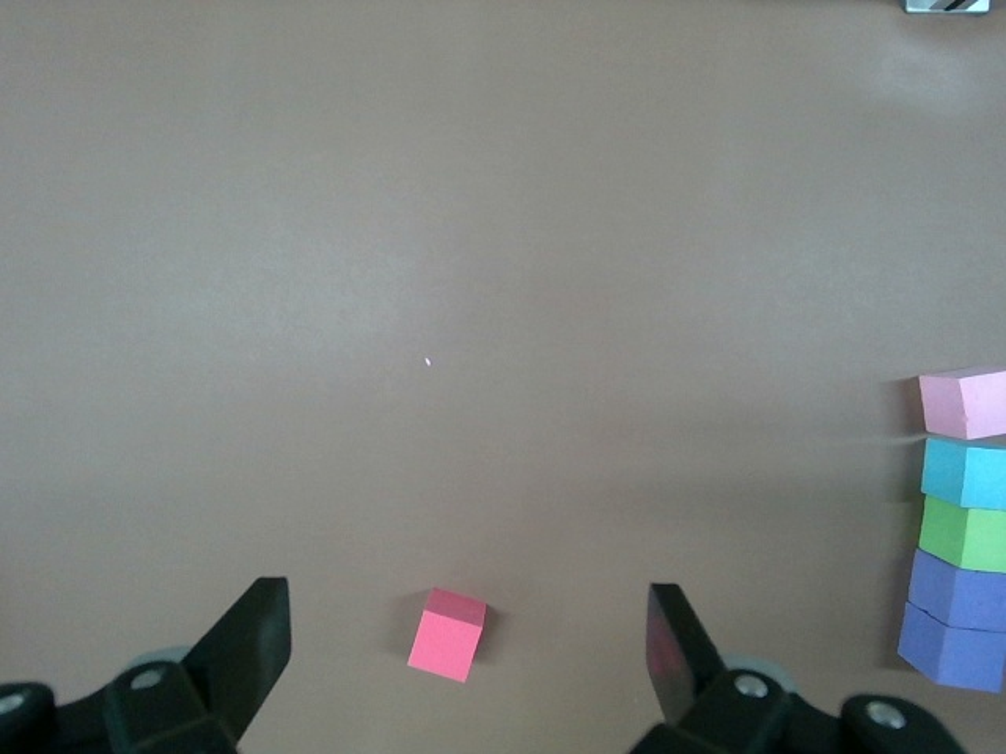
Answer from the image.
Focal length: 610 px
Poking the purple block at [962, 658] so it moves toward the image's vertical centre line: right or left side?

right

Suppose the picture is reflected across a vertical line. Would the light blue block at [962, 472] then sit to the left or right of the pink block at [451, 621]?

left

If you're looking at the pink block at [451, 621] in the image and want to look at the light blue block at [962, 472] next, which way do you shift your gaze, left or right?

right

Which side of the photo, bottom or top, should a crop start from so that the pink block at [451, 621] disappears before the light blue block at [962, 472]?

bottom

